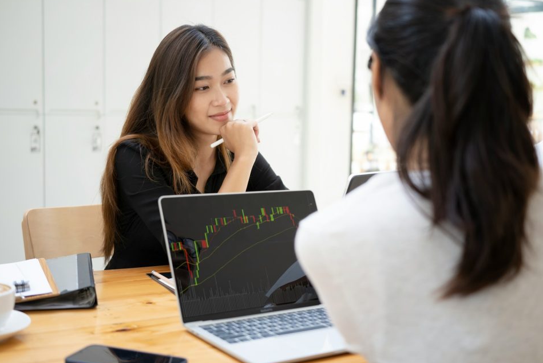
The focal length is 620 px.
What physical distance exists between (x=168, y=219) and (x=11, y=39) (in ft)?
9.11

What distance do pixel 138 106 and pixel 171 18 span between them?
218cm

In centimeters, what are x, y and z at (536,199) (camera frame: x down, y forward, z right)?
(2, 66, 28)

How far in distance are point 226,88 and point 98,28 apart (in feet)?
6.83

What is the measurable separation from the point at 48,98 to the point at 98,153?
0.42 m

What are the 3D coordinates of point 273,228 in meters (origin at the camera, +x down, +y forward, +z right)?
(0.09, 1.15, 0.00)

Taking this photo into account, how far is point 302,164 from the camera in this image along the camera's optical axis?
448 cm

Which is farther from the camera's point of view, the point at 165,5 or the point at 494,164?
the point at 165,5

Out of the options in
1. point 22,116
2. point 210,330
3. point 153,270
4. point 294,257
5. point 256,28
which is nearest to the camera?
point 210,330

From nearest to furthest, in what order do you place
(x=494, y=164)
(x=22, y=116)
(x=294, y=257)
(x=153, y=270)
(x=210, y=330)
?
(x=494, y=164) → (x=210, y=330) → (x=294, y=257) → (x=153, y=270) → (x=22, y=116)

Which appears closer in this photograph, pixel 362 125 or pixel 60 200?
pixel 60 200

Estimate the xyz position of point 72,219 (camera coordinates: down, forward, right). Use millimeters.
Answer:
(107, 1717, -554)

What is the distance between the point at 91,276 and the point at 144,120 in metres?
0.74

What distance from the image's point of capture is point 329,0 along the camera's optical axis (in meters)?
4.33

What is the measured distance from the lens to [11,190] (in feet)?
11.4

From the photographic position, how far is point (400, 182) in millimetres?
650

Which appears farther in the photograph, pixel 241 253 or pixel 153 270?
pixel 153 270

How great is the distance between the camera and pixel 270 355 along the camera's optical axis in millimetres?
832

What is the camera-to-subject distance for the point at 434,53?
659 millimetres

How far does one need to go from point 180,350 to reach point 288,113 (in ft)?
11.7

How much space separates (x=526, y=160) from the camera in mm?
641

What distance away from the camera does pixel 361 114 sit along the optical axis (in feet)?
15.4

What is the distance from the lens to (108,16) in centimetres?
363
